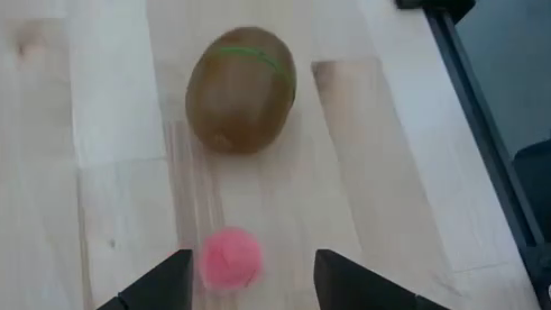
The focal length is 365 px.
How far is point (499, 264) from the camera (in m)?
0.19
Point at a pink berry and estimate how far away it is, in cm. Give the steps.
Pixel: (230, 258)
Edge pixels: (217, 232), (241, 288)
Span in pixels = √((241 − 217)² + (288 − 232)²) = 61 px
Physical span ≈ 2.7 cm
Distance = focal length × physical span / span in pixels = 365 × 2.7 / 61 = 16.2 cm
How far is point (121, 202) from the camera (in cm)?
18.5
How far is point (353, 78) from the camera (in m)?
0.23
